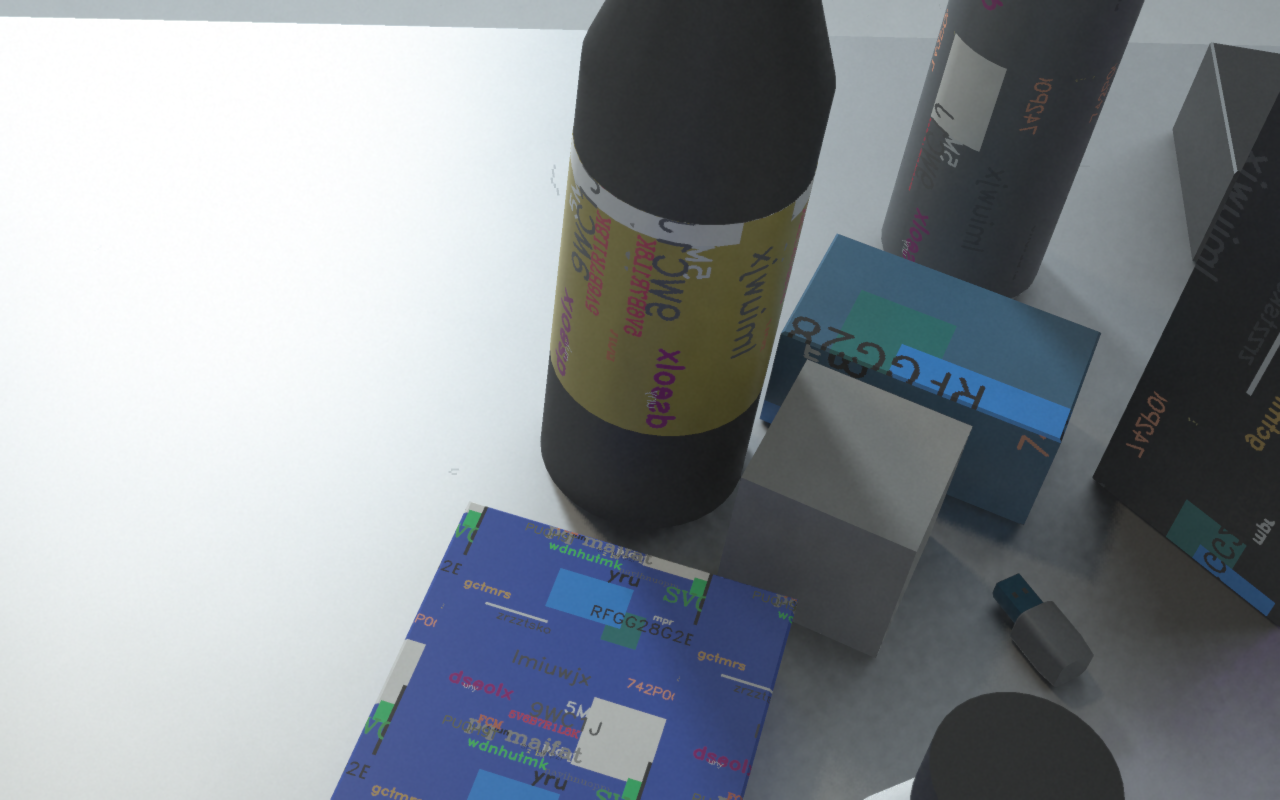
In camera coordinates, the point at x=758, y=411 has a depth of 0.514 meters.
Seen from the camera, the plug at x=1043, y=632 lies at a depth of 0.455 meters.
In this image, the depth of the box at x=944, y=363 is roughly 0.482 meters.
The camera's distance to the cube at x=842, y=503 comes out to 0.431 meters.
